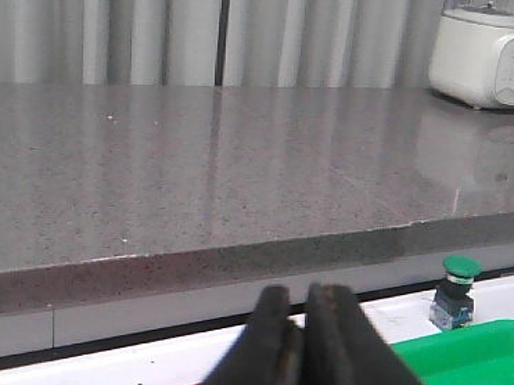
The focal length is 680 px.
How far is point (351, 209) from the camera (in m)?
0.77
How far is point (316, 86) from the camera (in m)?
1.40
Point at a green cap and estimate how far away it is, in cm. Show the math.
Location: (462, 266)
Edge pixels: (444, 266), (480, 266)
Span in pixels = 480 - 444 = 36 px
Real span: about 4.0 cm
Depth = focal length * real span / span in pixels = 680 * 4.0 / 36 = 75.6 cm
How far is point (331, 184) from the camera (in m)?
0.84
